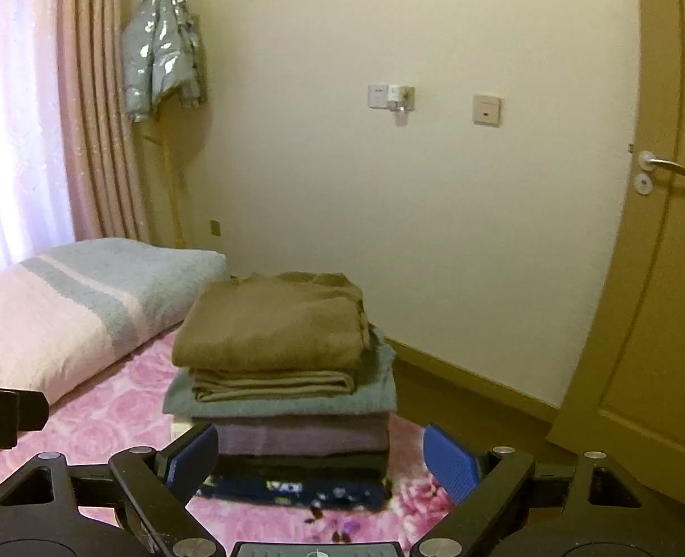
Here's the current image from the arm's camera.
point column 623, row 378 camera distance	1.08 meters
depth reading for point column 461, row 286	1.50 meters
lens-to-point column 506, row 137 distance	1.22 meters
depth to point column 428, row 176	1.44 meters
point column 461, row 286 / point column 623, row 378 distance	0.67 meters
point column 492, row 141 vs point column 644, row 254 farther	point column 492, row 141
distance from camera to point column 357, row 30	1.37 meters
